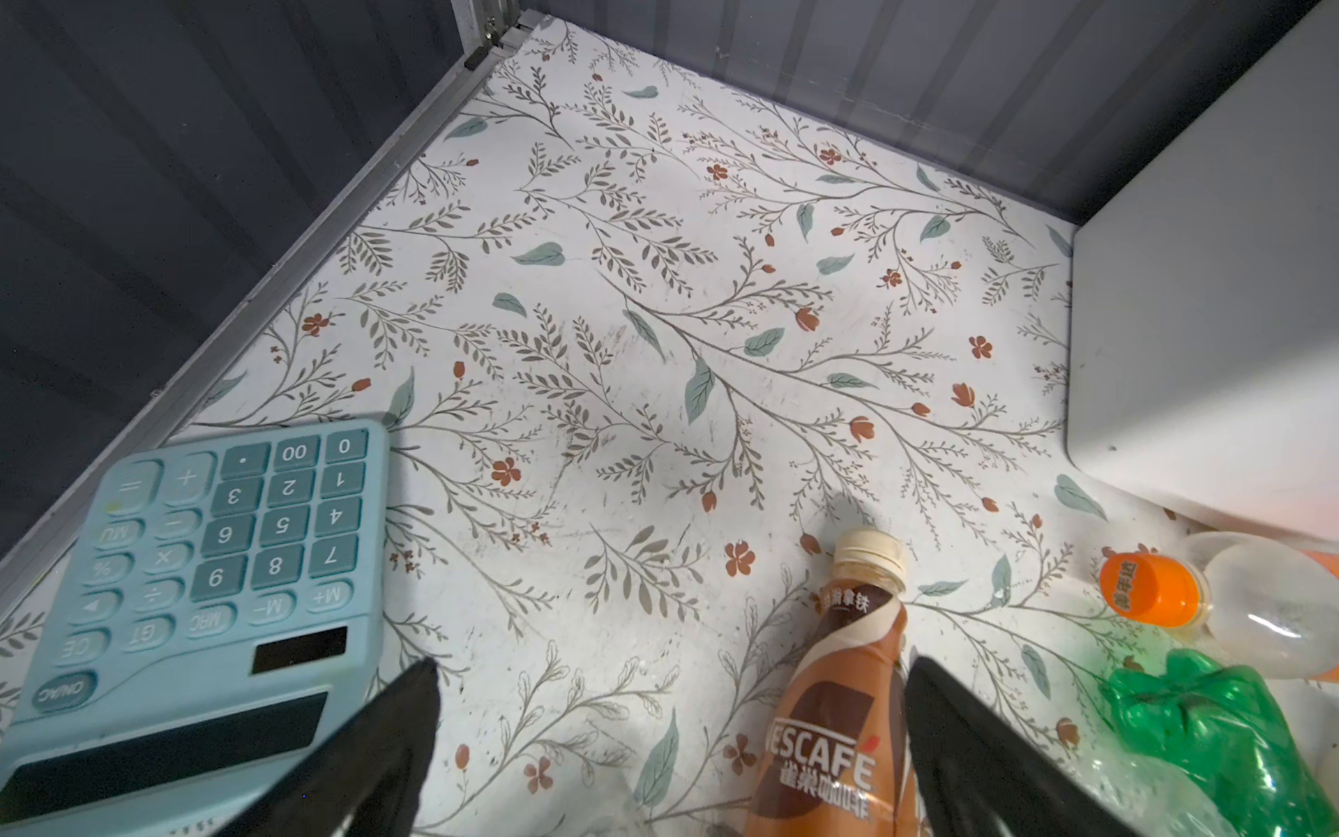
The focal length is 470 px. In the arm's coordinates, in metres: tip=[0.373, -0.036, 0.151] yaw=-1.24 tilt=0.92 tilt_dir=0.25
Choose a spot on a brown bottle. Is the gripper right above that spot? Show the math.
Brown bottle: at (834, 731)
Spot straight below the gripper: (634, 675)
Gap right in the image ≈ 0.072 m
Gap up in the image ≈ -0.017 m
Image right, in the arm's axes = (cos(yaw), sin(yaw)) = (cos(-1.24), sin(-1.24)) = (0.325, -0.946)
Image up, in the arm's axes = (-sin(yaw), cos(yaw)) = (0.946, 0.325)
Move = gap right * image right + gap up * image up = 0.072 * (0.325, -0.946) + (-0.017) * (0.946, 0.325) = (0.007, -0.074) m
Goal = tip + move = (0.373, -0.036) + (0.007, -0.074) = (0.380, -0.110) m
Distance to move = sqrt(0.007^2 + (-0.074)^2) = 0.074 m
Lined up (within 0.02 m)? 0.074 >= 0.02, so no
